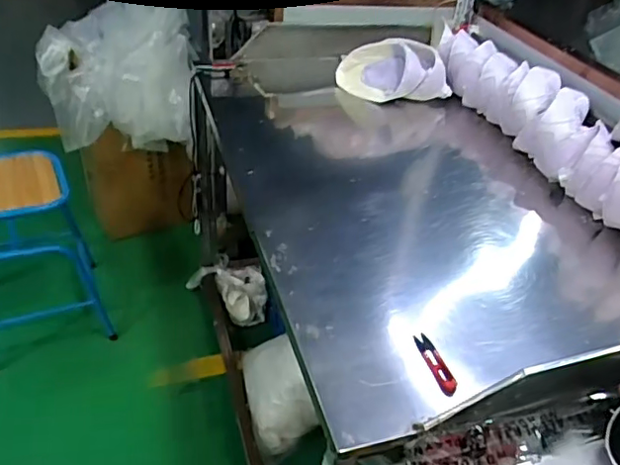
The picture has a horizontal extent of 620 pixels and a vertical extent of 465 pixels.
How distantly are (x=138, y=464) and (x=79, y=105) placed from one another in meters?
1.09

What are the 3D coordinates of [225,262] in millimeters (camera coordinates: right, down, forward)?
(-304, 110, 2103)

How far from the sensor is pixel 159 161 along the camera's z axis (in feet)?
7.27

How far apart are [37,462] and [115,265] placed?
0.70m

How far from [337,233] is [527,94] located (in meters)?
0.61

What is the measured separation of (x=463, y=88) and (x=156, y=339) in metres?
1.28

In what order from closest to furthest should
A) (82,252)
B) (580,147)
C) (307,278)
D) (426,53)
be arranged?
(307,278)
(580,147)
(426,53)
(82,252)

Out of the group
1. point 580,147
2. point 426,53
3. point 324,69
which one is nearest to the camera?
point 580,147

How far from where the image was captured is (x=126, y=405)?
75.89 inches

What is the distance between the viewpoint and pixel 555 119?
1.20 meters

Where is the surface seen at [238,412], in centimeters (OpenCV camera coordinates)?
(-19.9, 50.3, 161.8)

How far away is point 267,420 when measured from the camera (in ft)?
5.12

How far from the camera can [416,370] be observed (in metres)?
0.76

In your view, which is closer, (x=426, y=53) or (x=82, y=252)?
(x=426, y=53)

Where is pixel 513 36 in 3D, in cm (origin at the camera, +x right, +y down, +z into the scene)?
(59.0, -56.9, 162.9)

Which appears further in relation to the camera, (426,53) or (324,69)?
(324,69)

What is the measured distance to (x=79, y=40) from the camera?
6.263 ft

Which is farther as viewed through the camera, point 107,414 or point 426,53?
point 107,414

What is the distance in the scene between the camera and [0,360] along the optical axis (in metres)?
1.77

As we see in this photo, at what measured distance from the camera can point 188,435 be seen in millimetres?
1587

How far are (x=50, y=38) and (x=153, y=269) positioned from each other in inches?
34.11

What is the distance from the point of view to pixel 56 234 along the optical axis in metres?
1.96

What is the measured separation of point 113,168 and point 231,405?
1021 mm
